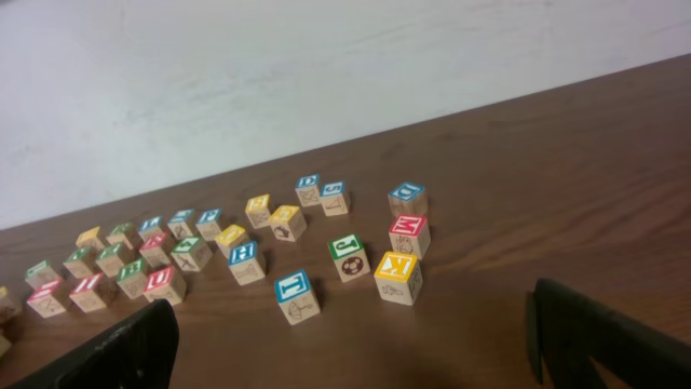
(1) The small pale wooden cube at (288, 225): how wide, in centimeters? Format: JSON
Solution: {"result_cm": 4.2}
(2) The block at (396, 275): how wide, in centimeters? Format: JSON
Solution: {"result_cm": 4.2}
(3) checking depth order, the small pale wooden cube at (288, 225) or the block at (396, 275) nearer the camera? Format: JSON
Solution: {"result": "block"}
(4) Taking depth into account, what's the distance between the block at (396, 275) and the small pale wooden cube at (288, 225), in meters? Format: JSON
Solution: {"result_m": 0.160}
